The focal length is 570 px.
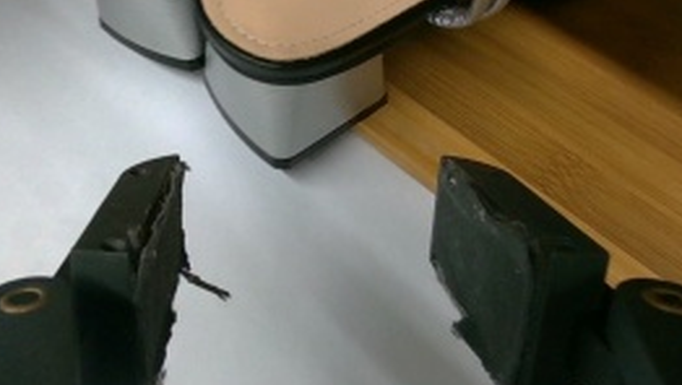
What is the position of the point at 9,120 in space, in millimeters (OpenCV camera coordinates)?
(-131, -28, 207)

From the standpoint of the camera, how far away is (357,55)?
0.156m

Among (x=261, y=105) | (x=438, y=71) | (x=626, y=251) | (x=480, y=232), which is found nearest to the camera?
(x=480, y=232)

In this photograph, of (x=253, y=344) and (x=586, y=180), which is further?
(x=586, y=180)

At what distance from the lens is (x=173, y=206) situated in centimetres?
8.4

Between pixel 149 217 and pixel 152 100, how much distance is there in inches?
5.90

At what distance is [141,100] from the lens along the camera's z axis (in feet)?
0.695

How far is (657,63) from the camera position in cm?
22.2

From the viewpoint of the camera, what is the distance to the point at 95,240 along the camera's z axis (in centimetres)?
6.8

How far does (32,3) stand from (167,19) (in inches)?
3.58

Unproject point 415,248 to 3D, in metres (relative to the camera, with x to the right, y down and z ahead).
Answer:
(0.024, 0.018, 0.196)

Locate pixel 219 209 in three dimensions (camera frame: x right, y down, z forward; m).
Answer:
(-0.043, 0.006, 0.197)

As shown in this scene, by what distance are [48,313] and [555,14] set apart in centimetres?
22.0

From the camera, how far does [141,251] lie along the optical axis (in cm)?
7.0

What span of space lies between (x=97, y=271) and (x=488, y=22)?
0.197 m

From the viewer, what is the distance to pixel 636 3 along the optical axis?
23.2 centimetres

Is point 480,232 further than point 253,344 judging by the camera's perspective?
No

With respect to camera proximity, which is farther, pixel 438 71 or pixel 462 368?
pixel 438 71

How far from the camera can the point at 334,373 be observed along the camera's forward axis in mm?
180

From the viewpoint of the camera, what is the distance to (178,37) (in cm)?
19.1

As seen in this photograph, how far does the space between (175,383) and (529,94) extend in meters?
0.158

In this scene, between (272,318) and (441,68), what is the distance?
11.0 cm

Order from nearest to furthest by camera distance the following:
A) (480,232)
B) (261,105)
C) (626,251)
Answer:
(480,232) < (261,105) < (626,251)
